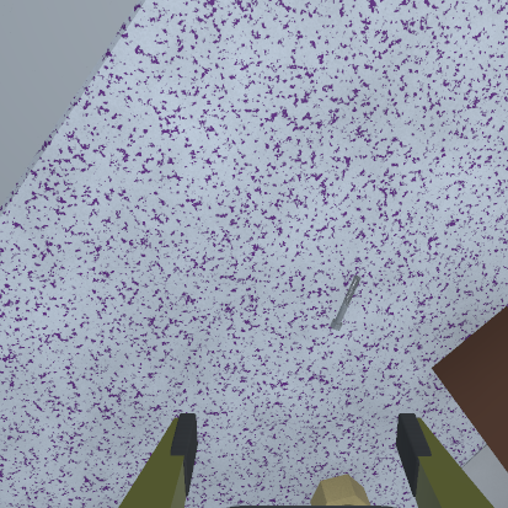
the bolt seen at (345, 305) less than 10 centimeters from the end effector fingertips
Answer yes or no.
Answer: Yes.
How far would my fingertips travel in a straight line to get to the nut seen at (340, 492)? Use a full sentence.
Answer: The distance from the fingertips to the nut seen at (340, 492) is 10 centimeters.
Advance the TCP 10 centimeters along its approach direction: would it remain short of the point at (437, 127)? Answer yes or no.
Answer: No.
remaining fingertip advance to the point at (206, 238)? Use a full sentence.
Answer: In the pointing direction, the distance still to close between the jaws and the point at (206, 238) is 5 centimeters.
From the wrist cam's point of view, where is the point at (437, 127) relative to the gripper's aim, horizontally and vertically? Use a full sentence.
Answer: The lateral and vertical move bringing the gripper in line with the point at (437, 127) is 6 centimeters to the right and 10 centimeters up.
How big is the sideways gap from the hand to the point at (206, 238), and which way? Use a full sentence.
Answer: Centering the tool tip on the point at (206, 238) calls for a sideways translation of 4 centimeters to the left.
